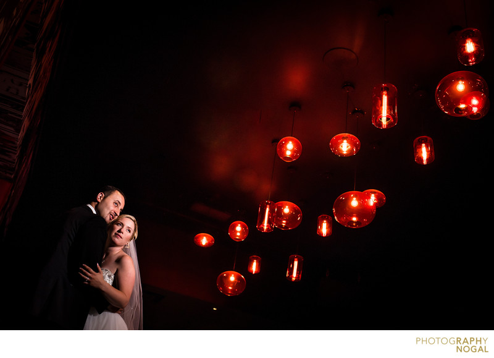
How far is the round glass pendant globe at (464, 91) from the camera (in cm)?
204.1
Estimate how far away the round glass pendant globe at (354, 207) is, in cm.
261.9
